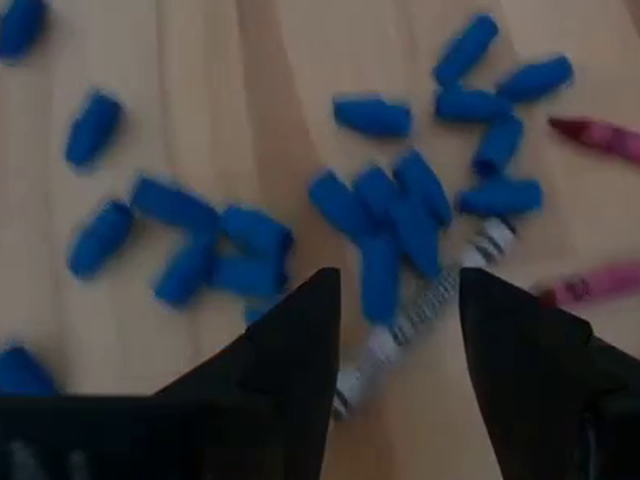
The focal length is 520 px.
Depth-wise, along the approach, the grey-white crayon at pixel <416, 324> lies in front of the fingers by 3.1 cm.
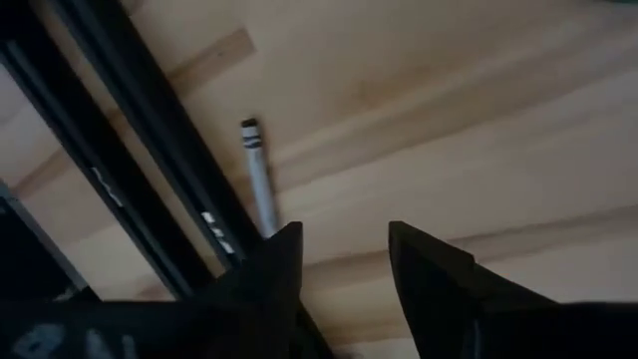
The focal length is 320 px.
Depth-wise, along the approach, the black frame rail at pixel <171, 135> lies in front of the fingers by 6.6 cm.
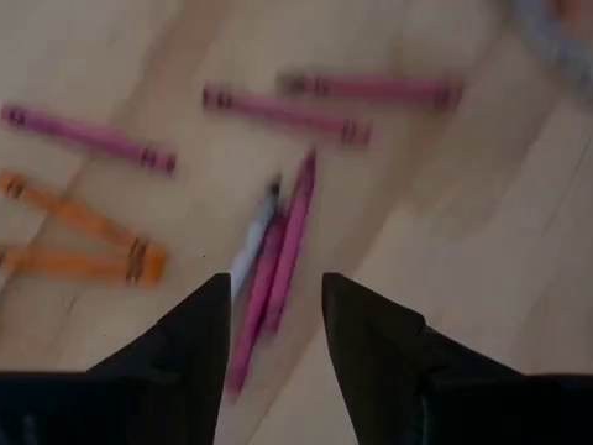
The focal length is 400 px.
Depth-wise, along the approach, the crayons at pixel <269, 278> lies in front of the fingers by 7.4 cm.
